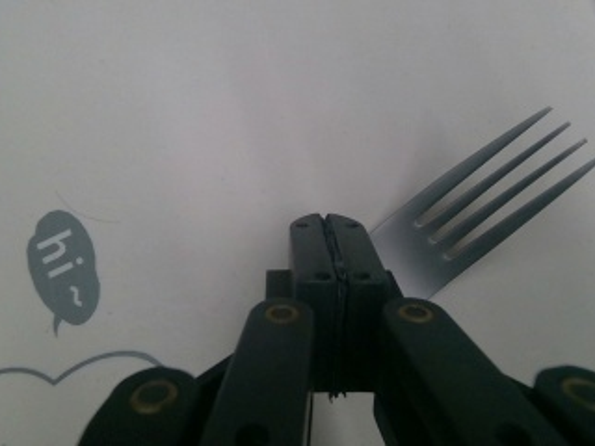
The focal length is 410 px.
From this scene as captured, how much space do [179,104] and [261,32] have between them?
34 mm

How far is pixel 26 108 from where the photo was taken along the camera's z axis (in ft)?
0.388

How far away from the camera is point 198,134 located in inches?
4.66

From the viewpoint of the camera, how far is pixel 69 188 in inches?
4.54

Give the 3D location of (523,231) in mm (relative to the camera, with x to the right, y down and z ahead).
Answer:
(65, 2, 117)

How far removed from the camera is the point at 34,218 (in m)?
0.114

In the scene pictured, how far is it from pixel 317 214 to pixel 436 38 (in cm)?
6.6

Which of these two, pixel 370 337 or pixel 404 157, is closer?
pixel 370 337

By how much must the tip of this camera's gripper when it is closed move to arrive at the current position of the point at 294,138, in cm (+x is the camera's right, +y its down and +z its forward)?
(-0.7, -3.1, 0.6)

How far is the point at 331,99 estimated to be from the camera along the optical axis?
0.397 ft

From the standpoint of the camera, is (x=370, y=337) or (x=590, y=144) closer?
(x=370, y=337)

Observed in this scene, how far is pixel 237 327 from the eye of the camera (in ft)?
0.365

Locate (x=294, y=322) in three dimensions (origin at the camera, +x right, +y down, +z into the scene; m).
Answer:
(-0.001, 0.017, 0.069)

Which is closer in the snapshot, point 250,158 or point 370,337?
point 370,337

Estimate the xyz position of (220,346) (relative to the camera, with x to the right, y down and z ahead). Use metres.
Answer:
(-0.021, 0.034, 0.110)

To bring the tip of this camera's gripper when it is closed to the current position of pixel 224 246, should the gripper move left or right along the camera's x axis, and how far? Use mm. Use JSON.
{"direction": "left", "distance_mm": 27}

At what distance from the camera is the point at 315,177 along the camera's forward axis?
0.386ft

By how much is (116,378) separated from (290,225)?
0.208 feet

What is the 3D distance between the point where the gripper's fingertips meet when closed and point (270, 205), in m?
0.018

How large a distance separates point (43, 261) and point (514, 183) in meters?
0.137

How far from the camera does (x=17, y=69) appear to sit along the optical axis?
120 millimetres

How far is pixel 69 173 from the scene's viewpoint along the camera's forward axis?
0.380 ft

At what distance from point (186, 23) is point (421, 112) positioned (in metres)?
0.077

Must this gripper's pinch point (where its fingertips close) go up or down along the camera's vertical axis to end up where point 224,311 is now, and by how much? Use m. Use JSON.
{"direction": "down", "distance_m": 0.018}

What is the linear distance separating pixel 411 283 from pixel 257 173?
0.176 ft
